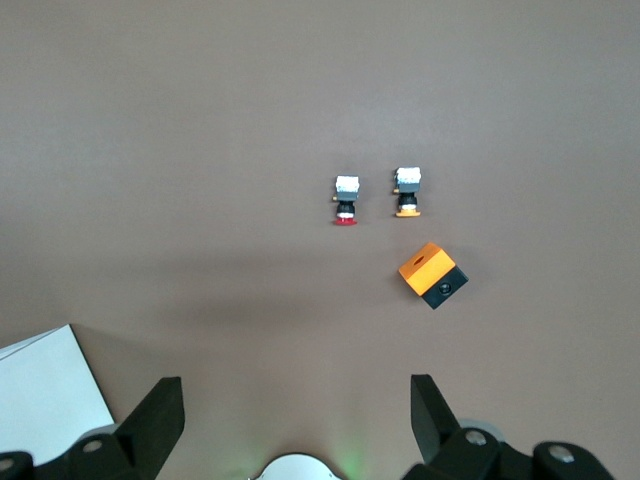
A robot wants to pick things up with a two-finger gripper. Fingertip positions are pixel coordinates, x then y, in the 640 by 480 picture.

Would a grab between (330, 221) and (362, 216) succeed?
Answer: Yes

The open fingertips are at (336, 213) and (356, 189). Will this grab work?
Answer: No

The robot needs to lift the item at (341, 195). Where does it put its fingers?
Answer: [[330, 200], [362, 200]]

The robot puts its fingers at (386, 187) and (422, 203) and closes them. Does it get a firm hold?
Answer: Yes

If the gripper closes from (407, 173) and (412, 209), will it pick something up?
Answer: No

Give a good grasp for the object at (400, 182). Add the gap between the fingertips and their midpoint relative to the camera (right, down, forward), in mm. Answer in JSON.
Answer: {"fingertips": [[389, 192], [422, 191]], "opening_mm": 53, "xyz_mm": [135, -81, 626]}

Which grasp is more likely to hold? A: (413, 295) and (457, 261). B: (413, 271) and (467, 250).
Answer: A

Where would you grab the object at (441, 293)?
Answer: [[411, 294], [454, 256]]

